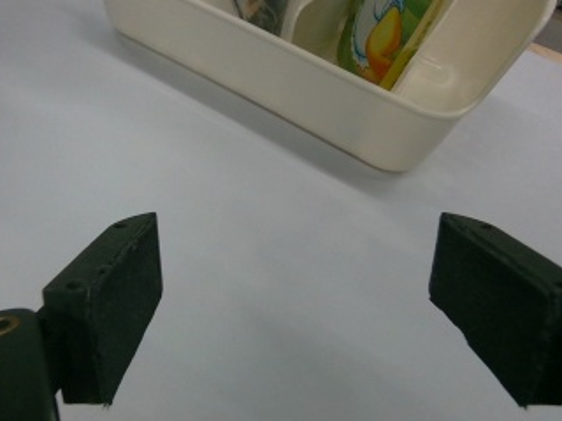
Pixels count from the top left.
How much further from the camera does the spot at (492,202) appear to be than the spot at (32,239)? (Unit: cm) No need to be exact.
About 6 cm.
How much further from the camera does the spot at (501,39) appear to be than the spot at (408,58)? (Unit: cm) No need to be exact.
About 4 cm.
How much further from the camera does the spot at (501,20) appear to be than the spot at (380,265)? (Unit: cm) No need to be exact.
About 6 cm.
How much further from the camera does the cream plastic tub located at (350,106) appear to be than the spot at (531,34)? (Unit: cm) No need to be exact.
About 4 cm.
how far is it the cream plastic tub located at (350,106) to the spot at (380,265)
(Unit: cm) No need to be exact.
My estimate is 8 cm.
